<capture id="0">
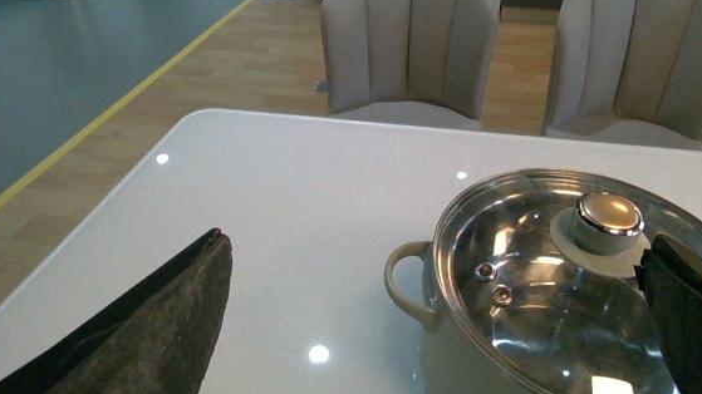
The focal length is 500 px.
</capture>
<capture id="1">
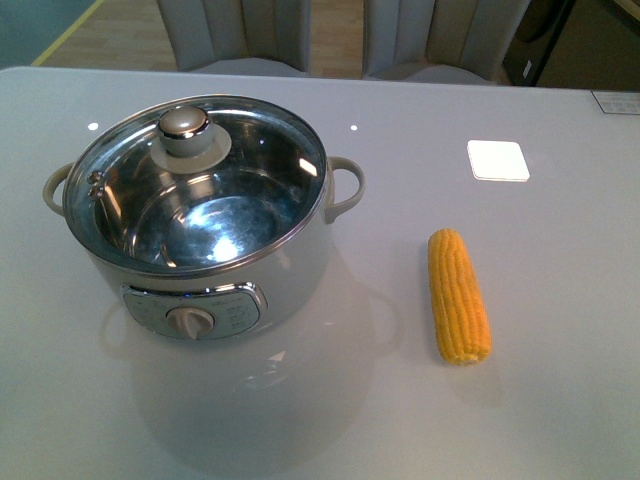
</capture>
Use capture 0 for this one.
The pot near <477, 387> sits 0.327 m from the camera.
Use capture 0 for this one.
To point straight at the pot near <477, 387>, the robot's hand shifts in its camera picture down.
